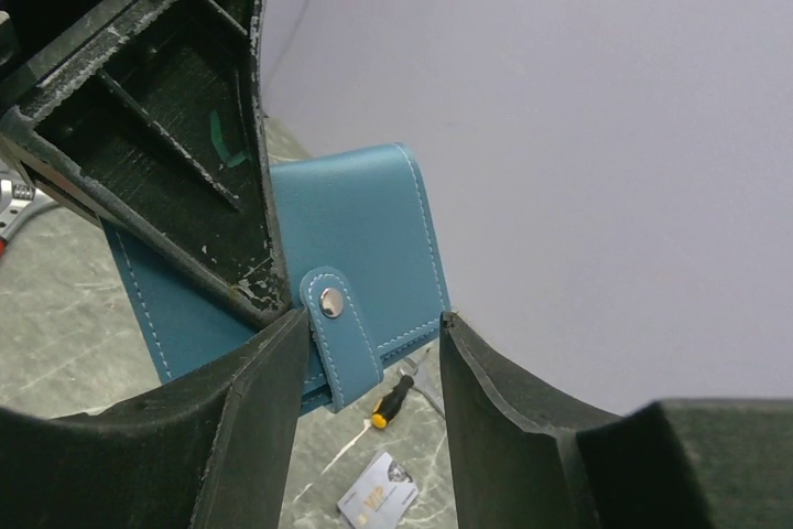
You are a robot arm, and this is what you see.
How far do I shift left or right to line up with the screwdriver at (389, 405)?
About 0.5 cm to the right.
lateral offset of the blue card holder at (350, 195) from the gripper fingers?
About 0.8 cm to the left, I think.
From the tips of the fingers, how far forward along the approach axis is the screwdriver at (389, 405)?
Approx. 14.4 cm.
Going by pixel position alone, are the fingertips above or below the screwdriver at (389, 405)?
The fingertips appear above the screwdriver at (389, 405) in the photo.
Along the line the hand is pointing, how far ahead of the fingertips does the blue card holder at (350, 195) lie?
Around 4.2 cm forward.
